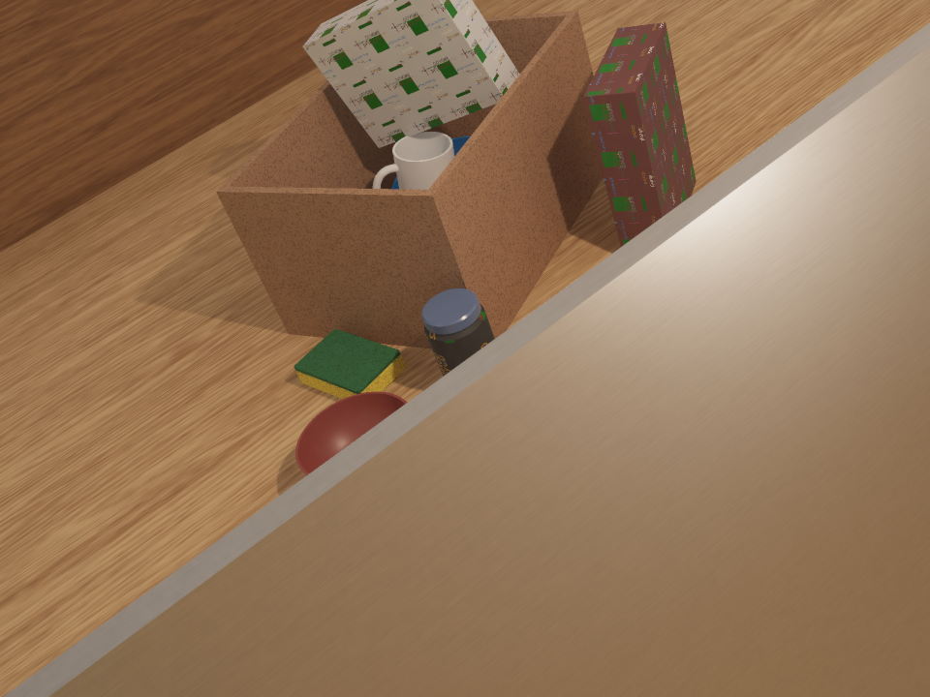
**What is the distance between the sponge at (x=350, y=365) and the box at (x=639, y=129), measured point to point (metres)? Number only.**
0.42

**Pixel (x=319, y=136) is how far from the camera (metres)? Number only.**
1.42

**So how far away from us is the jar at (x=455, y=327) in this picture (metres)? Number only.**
1.16

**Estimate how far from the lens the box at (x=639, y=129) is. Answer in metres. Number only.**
1.20

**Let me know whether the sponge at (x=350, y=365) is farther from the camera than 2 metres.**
no

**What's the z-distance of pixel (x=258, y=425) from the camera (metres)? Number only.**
1.29

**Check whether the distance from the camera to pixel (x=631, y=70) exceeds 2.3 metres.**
no

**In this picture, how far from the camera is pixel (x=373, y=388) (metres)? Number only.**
1.26

